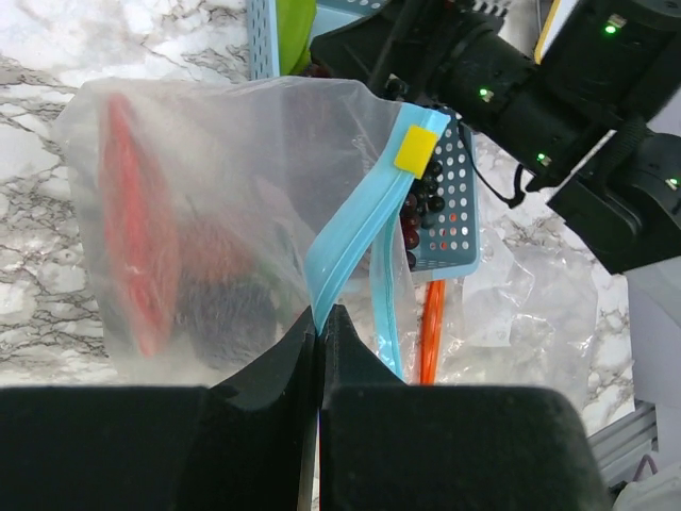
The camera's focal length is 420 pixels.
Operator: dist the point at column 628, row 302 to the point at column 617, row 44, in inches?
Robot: 25.7 in
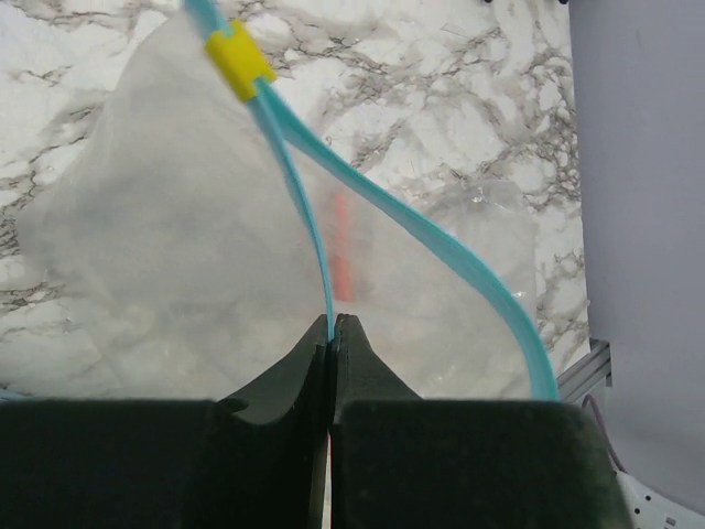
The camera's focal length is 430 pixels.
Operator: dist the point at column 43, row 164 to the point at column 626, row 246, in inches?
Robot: 30.1 in
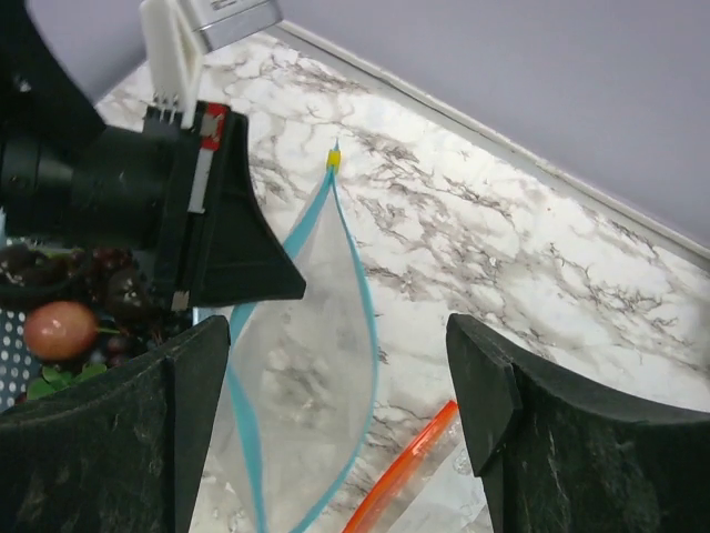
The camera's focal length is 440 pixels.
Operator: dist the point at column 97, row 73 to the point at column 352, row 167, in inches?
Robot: 16.1 in
